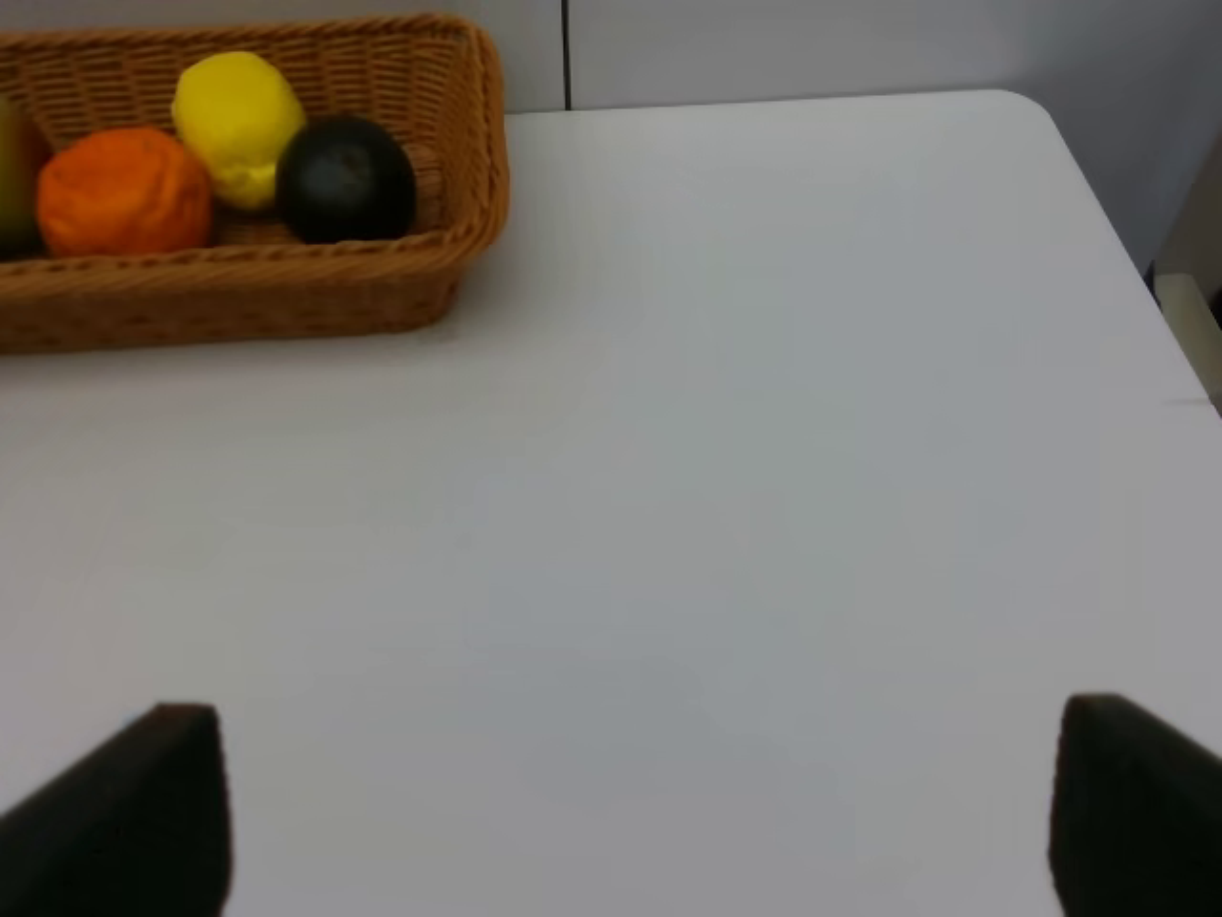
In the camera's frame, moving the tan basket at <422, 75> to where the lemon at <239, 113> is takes 7 centimeters left, 4 centimeters down and 7 centimeters back.
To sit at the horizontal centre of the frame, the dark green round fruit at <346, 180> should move right.
